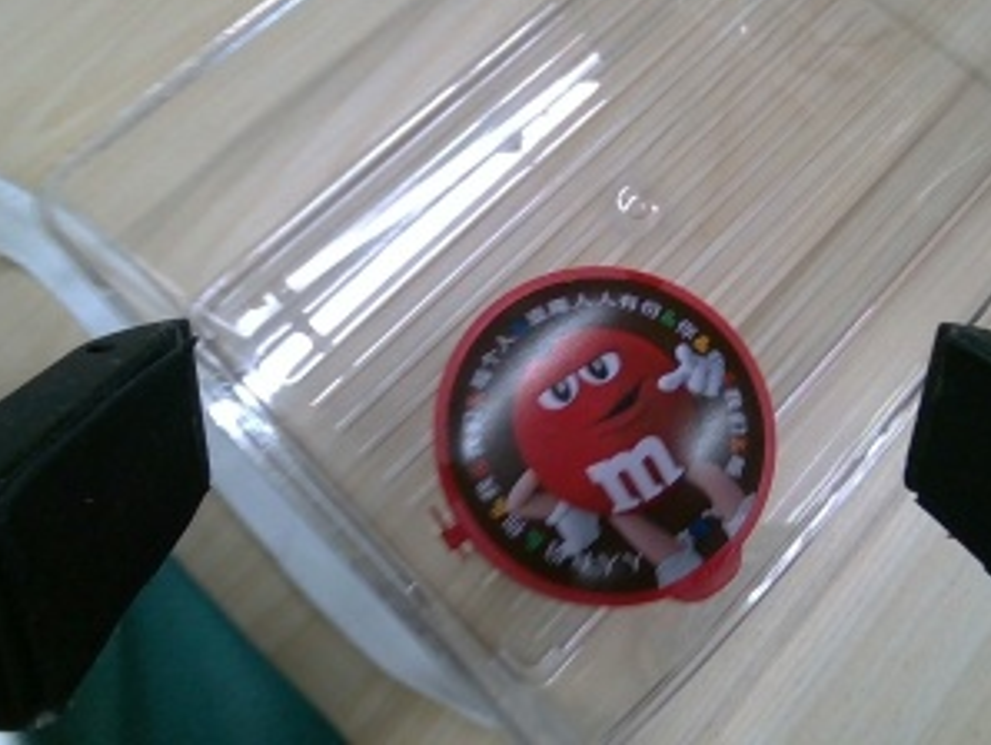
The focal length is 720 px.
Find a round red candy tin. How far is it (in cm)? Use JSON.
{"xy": [606, 420], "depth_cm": 13.4}
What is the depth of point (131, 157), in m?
0.24
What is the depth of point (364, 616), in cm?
19.9
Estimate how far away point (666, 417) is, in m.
0.14
